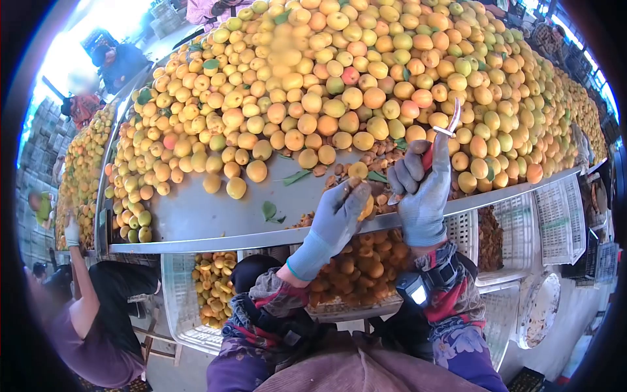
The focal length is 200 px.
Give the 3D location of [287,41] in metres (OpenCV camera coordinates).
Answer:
(-0.083, -0.364, 0.358)

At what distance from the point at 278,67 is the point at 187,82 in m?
0.253

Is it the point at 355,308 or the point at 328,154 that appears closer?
the point at 328,154

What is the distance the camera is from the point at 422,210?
225mm

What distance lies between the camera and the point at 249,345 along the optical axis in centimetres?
21.6

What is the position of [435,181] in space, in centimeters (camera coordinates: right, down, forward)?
(13.7, -2.0, 21.5)

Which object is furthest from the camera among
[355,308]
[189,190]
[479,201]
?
[355,308]

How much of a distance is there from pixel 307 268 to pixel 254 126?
0.321 m

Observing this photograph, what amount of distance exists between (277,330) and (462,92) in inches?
23.42

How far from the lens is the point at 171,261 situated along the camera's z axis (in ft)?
1.823

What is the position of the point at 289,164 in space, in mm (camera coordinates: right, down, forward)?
(-73, -74, 430)

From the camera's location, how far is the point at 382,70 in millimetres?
376

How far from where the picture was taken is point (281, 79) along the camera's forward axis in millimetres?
419

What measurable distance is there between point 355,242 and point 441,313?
353mm

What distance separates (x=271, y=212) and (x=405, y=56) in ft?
1.501

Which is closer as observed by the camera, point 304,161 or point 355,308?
point 304,161

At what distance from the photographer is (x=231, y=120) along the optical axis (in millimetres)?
397

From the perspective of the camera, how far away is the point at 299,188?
41.5 centimetres

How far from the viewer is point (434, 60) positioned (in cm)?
31.6

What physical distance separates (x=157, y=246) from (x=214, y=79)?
43.5cm

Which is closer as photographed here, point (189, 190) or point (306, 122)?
point (306, 122)

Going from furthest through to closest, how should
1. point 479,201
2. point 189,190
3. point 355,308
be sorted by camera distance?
1. point 355,308
2. point 189,190
3. point 479,201

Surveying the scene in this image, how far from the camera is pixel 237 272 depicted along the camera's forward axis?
0.328 meters
